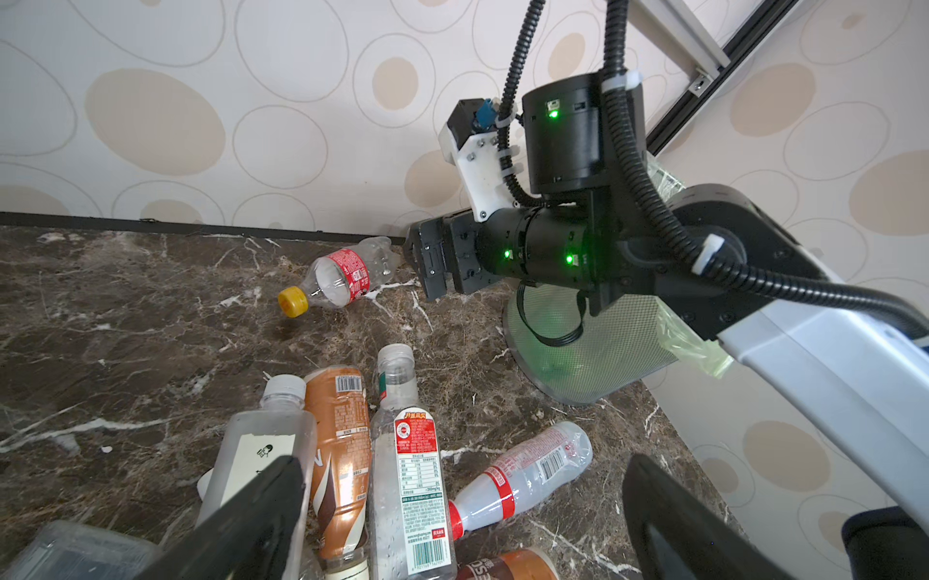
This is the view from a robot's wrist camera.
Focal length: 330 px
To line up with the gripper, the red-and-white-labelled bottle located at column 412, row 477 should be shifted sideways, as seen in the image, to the right.
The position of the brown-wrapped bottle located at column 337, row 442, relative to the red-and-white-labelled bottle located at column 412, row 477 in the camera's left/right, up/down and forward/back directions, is 0.062 m to the left, 0.033 m up and 0.010 m back.
